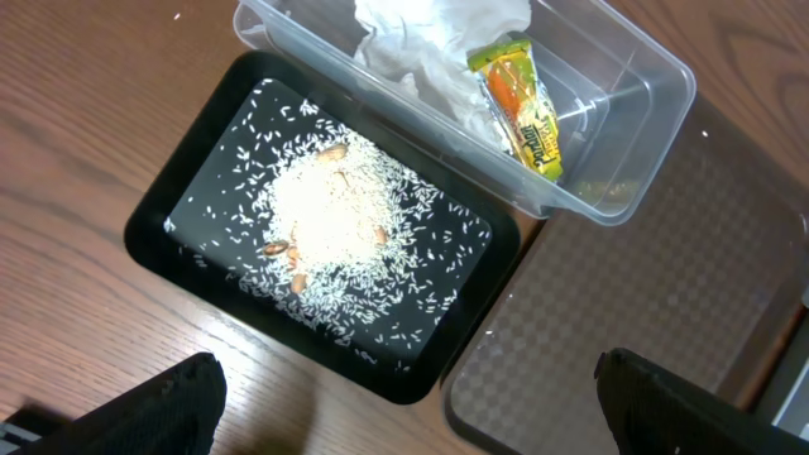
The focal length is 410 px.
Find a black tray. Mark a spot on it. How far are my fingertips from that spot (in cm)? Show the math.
Where the fingertips would meet: at (403, 373), depth ≈ 9.5 cm
Black tray: at (195, 175), depth ≈ 33.5 cm
Ahead = object depth - fingertip depth = 33.5 - 9.5 = 24.0 cm
Right of the fingertips ≈ -17.3 cm
Down from the fingertips ≈ -7.8 cm
Total distance = √(ahead² + right² + down²) = √(24.0² + (-17.3)² + (-7.8)²) = 30.6 cm
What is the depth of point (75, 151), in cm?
32.2
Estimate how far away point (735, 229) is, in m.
0.438
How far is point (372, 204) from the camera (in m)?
0.363
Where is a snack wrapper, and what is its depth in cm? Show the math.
Pixel: (501, 65)
Edge pixels: (499, 122), (551, 103)
Size in pixels = √((551 - 499)² + (122 - 103)²) = 55 px
Real size ≈ 4.8 cm
Distance from the camera = focal length × real size / size in pixels = 410 × 4.8 / 55 = 35.8 cm
